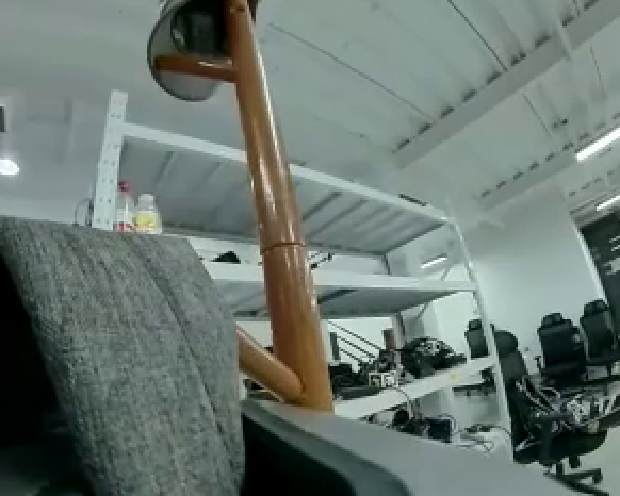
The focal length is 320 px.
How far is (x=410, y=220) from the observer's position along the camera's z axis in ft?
6.16

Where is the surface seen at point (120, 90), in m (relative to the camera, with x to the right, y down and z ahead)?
(-1.047, -0.925, 1.501)

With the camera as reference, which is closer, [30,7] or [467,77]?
[30,7]

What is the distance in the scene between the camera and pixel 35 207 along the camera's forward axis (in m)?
4.51

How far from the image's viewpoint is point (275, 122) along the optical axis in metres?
0.25

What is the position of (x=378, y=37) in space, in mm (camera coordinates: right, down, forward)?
(484, -1304, 1843)

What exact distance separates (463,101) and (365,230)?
1.61 metres

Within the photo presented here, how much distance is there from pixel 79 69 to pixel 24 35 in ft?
1.24

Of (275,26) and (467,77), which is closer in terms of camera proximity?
(275,26)

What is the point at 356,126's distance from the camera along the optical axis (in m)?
2.63

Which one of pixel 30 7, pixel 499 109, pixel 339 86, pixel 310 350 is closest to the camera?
pixel 310 350

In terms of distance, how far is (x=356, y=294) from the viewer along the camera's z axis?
1.38 m

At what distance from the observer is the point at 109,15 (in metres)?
1.23

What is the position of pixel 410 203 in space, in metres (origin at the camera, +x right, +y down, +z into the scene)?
(0.533, -0.232, 1.725)

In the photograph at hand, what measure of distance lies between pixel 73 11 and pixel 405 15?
1893mm

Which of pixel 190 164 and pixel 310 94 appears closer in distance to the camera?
pixel 190 164

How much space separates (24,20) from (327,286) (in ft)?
6.55

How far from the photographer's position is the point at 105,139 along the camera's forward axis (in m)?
0.72

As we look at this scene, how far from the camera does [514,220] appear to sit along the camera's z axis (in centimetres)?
487.7

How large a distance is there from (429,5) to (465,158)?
6.220 feet

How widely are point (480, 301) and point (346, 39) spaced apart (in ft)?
5.76

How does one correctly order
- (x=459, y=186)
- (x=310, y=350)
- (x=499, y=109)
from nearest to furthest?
(x=310, y=350) → (x=499, y=109) → (x=459, y=186)

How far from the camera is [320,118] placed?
2431 mm
